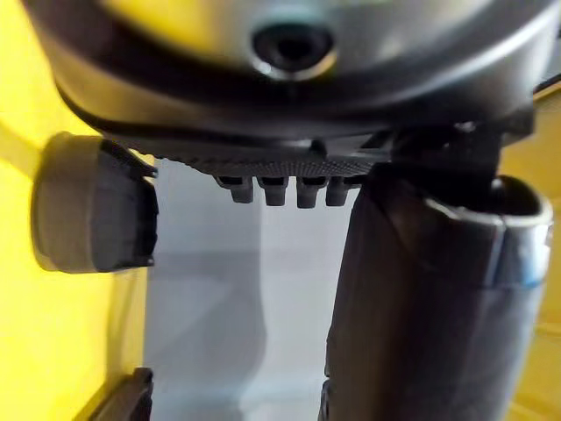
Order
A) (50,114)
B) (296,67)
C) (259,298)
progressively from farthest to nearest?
1. (259,298)
2. (50,114)
3. (296,67)

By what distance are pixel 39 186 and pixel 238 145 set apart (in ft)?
0.719

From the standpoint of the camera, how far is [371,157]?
65 mm

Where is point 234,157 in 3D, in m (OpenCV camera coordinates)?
(-0.015, -0.017, 0.067)

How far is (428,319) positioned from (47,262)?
262 millimetres

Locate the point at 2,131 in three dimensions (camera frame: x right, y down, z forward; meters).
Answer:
(-0.176, -0.057, 0.155)

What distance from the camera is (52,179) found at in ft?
0.653

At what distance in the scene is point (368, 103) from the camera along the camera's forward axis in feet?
0.150

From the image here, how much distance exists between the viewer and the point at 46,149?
19.7 centimetres

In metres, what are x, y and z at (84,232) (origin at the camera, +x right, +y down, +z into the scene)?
(-0.167, 0.006, 0.210)

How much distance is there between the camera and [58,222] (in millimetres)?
200

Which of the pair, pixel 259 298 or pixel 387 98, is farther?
pixel 259 298

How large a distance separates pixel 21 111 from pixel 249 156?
0.682ft

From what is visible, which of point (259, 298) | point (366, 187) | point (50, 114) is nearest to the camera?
point (366, 187)

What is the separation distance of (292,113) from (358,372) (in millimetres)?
61

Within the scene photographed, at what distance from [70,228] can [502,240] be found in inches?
10.36

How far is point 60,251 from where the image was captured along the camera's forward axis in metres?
0.204

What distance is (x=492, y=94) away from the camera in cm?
4.7

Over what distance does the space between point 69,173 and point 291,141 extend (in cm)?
23.2

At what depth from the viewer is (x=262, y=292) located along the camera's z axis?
61.3cm

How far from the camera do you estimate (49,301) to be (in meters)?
0.204

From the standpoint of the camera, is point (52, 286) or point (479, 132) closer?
point (479, 132)

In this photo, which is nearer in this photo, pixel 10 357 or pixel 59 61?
pixel 59 61
